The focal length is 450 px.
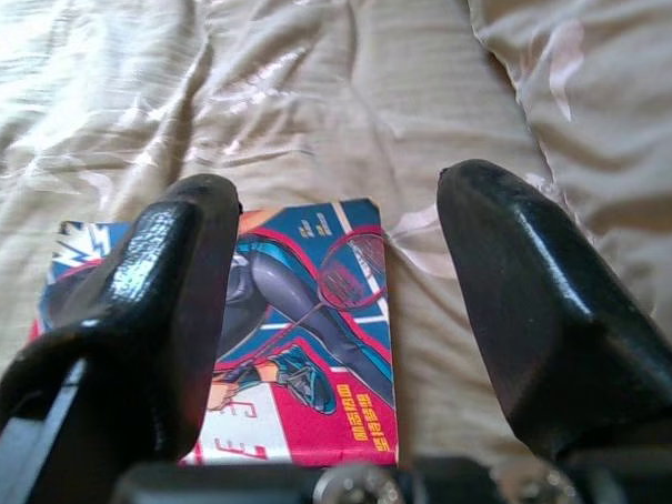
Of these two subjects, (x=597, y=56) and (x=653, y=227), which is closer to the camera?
(x=653, y=227)

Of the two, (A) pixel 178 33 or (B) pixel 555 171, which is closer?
(B) pixel 555 171

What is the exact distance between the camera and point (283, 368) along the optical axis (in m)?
0.23

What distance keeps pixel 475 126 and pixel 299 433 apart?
0.24 m

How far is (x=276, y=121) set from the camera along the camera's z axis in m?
0.34

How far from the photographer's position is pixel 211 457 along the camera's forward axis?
0.706ft

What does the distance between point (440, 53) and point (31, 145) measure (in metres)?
0.34

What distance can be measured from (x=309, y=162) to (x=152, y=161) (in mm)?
116

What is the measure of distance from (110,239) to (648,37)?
12.88 inches

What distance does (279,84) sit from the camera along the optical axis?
1.198 ft

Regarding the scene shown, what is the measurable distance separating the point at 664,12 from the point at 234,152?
0.27 meters

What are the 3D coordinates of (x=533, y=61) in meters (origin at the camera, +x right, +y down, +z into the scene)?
(0.127, -0.123, 0.285)

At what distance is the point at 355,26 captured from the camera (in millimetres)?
406

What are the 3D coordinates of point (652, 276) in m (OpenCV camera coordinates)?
(0.146, 0.012, 0.206)

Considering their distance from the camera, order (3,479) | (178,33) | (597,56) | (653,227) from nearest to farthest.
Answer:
(3,479)
(653,227)
(597,56)
(178,33)

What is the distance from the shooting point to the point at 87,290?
0.203 ft

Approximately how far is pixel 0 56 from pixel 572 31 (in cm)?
47.3

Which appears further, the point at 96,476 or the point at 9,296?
the point at 9,296

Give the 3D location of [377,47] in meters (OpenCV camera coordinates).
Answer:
(0.036, -0.180, 0.388)

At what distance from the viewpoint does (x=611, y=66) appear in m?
0.23

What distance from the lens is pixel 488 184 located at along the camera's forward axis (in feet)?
0.26

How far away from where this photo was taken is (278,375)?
0.756 ft

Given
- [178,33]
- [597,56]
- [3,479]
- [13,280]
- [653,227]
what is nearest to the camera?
[3,479]
